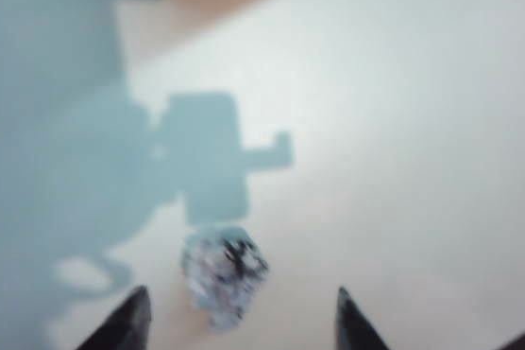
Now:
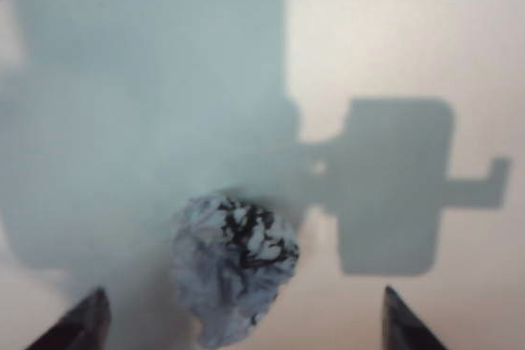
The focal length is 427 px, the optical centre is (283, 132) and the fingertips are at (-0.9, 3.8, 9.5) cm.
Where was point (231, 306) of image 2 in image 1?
[228, 306]
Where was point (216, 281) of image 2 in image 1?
[218, 290]
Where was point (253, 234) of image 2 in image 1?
[246, 254]
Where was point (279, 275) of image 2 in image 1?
[259, 282]
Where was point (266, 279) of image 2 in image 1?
[249, 285]
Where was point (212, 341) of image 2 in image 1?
[217, 331]
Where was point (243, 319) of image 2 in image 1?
[235, 315]
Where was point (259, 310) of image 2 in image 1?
[245, 308]
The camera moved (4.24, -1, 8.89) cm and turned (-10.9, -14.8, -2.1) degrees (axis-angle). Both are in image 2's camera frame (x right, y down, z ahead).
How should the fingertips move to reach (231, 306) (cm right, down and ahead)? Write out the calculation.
In image 1: (228, 306)
Lens distortion: small
Without the rotation = (228, 306) rotated by (10.9, 14.8, 2.1) degrees = (335, 217)
Shift in x = 335 - 231 = 104 px
Pixels from centre = 335 - 283 = 52 px
Depth = (focal length * move right - pixels from centre * move ahead) / shift = (427 * 4.24 - 52 * 8.89) / 104 = (1810.48 - 462.28) / 104 = 1348.2 / 104 = 13.0 cm
Right of the camera = (x - centre x) * depth / focal length = (231 - 283) * 13.0 / 427 = -1.6 cm
Down from the camera = (y - centre y) * depth / focal length = (306 - 132) * 13.0 / 427 = 5.3 cm
Offset = (right, down, depth) - fingertips = (-1.6, 5.3, 13.0) - (-0.9, 3.8, 9.5) = (-0.7, 1.5, 3.5) cm
If I closed now, would that point be between the fingertips? no
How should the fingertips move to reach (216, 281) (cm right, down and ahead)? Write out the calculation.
In image 1: (218, 290)
Lens distortion: small
Without the rotation = (218, 290) rotated by (10.9, 14.8, 2.1) degrees = (326, 201)
Shift in x = 326 - 216 = 110 px
Pixels from centre = 326 - 283 = 43 px
Depth = (focal length * move right - pixels from centre * move ahead) / shift = (427 * 4.24 - 43 * 8.89) / 110 = (1810.48 - 382.27) / 110 = 1428.21 / 110 = 13.0 cm
Right of the camera = (x - centre x) * depth / focal length = (216 - 283) * 13.0 / 427 = -2.0 cm
Down from the camera = (y - centre y) * depth / focal length = (281 - 132) * 13.0 / 427 = 4.5 cm
Offset = (right, down, depth) - fingertips = (-2.0, 4.5, 13.0) - (-0.9, 3.8, 9.5) = (-1.1, 0.7, 3.5) cm
If I closed now, would that point be between the fingertips? no
